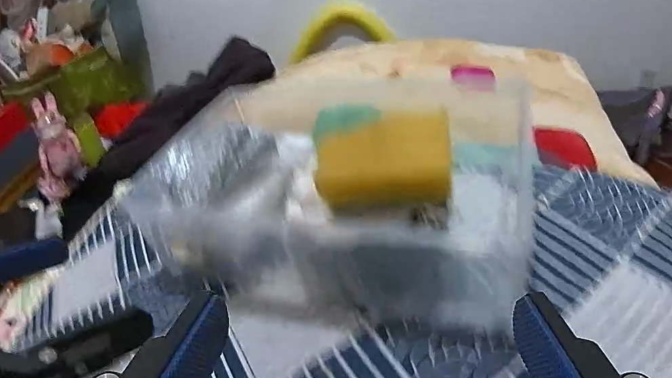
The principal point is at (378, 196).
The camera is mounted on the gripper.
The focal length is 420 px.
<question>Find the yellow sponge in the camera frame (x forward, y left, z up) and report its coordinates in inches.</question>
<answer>7.7, -0.3, 0.5</answer>
